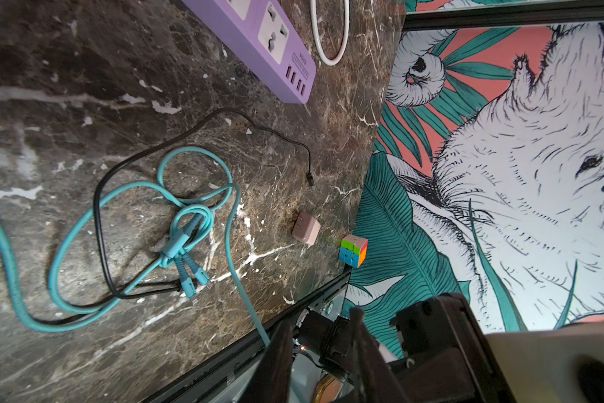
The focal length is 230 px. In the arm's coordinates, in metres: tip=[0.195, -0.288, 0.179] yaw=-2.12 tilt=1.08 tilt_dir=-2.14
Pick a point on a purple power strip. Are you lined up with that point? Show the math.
Purple power strip: pixel (251, 24)
Spot straight below the gripper: (114, 222)
Gap right in the picture ≈ 0.123 m
Gap up in the picture ≈ 0.120 m
Picture right, in the arm's axes = (cos(yaw), sin(yaw)) = (cos(-2.12), sin(-2.12)) = (-0.522, -0.853)
Picture up, in the arm's axes = (-sin(yaw), cos(yaw)) = (0.853, -0.522)
Move = gap right × picture right + gap up × picture up = 0.123 × (-0.522, -0.853) + 0.120 × (0.853, -0.522) = (0.038, -0.168) m
Target = tip + move = (0.195, -0.288) + (0.038, -0.168) = (0.233, -0.456) m
Distance to move = √(0.038² + (-0.168)²) = 0.172 m
Lined up (within 0.02 m)? 0.172 ≥ 0.02, so no
